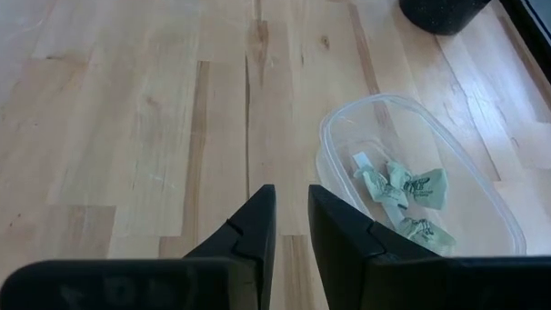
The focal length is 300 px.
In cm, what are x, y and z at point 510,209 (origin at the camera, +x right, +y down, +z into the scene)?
(20.1, 4.7, 25.6)

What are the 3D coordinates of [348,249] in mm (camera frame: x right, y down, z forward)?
(17, 22, 69)

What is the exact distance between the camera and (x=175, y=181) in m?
0.21

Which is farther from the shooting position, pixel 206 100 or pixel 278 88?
pixel 278 88

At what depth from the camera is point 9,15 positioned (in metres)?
0.25

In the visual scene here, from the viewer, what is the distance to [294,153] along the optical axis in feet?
0.79

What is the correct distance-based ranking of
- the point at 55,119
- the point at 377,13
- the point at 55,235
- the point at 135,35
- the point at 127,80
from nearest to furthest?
the point at 55,235, the point at 55,119, the point at 127,80, the point at 135,35, the point at 377,13

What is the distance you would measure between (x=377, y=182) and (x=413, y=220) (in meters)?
0.04

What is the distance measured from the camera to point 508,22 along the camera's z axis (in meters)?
0.40

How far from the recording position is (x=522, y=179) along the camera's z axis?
0.900 ft

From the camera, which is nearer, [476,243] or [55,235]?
[55,235]

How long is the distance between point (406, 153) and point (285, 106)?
0.374ft

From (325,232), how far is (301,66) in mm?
227

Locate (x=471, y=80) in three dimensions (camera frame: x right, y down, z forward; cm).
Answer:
(21.5, -8.2, 32.6)

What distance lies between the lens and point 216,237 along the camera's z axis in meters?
0.07

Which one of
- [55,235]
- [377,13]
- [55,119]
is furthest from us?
[377,13]

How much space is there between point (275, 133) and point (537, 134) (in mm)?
276

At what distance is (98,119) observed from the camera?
8.68 inches

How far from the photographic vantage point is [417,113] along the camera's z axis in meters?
0.26

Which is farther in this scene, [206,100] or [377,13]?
[377,13]

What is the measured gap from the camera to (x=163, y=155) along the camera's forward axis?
218mm

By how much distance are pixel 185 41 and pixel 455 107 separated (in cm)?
27.2
